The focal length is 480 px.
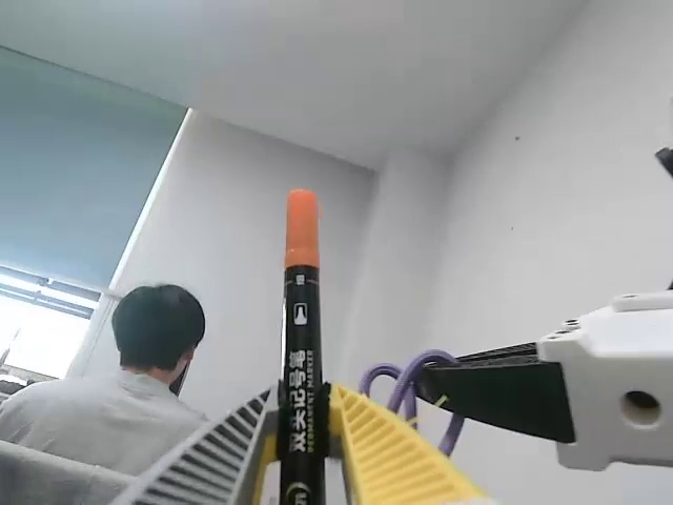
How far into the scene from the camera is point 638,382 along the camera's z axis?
160 millimetres

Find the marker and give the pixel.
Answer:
(301, 316)

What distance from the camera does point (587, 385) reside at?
0.17 meters

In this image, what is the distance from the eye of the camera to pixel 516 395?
7.38 inches

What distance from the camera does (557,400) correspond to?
17.7 centimetres

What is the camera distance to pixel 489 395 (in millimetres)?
195

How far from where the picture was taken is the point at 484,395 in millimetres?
197
